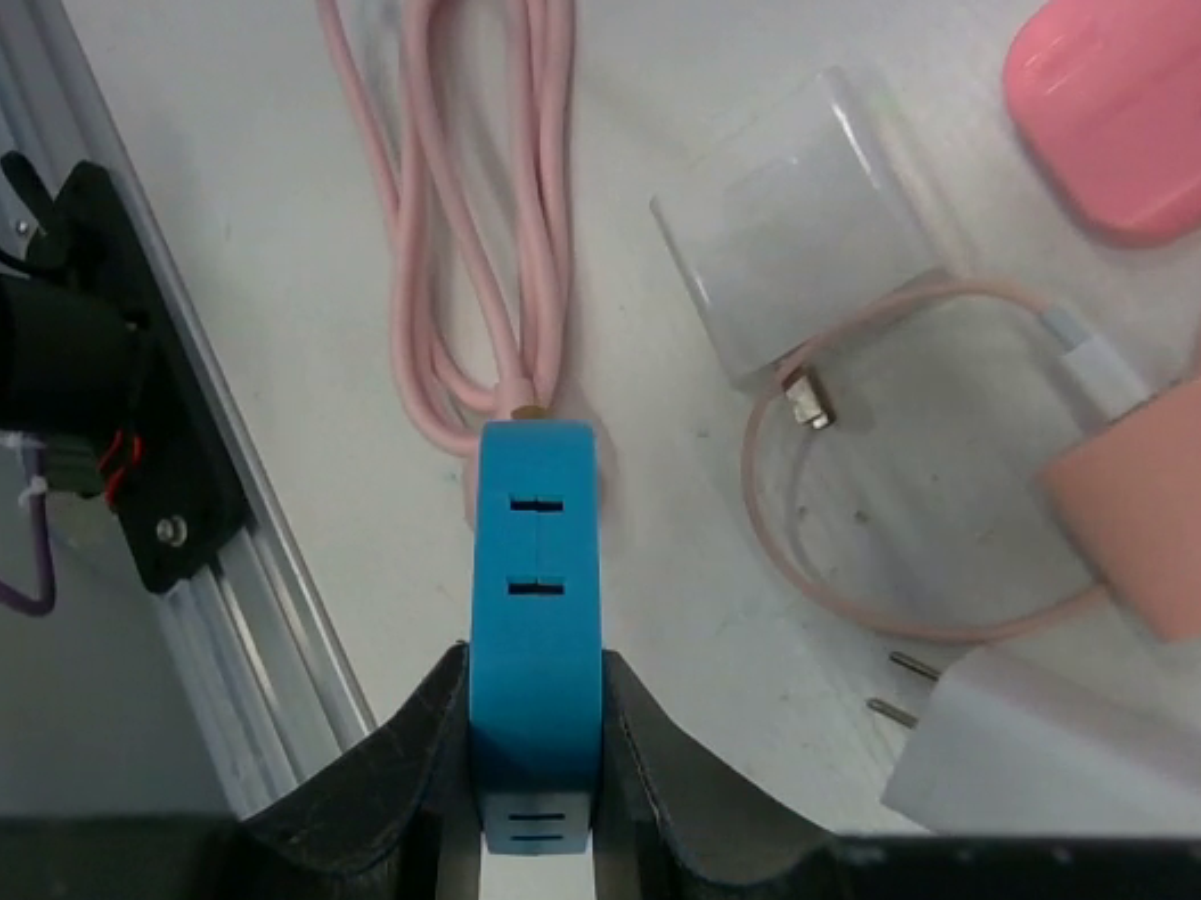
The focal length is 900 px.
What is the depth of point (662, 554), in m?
0.262
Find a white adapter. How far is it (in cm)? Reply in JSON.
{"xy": [1076, 757], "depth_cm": 15.9}
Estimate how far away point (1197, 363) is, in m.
0.189
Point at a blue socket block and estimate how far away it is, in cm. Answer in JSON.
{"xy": [534, 573], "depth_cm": 11.6}
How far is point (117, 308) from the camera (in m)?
0.378
